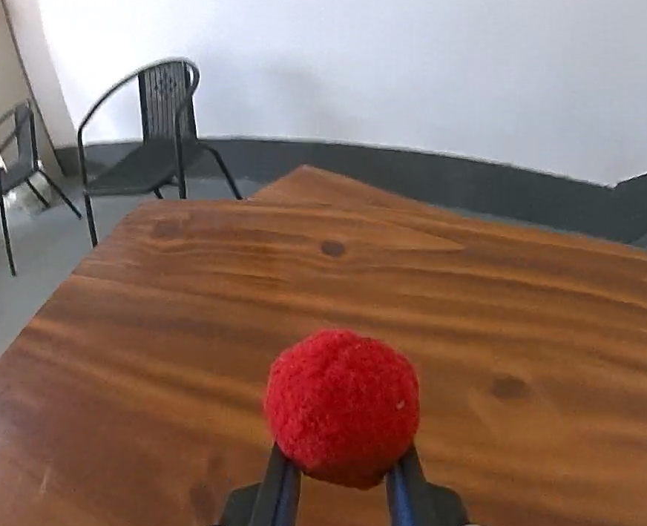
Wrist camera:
Q1. Can you tell if point (410, 327) is closer to the camera than point (612, 495)?
Options: Yes | No
A1. No

Q2. Let me know the depth of point (94, 118).
Options: 73 cm | 237 cm | 131 cm | 428 cm
A2. 237 cm

Q3. I'd like the distance from the camera to point (125, 179).
Options: 163 cm | 299 cm
A3. 163 cm

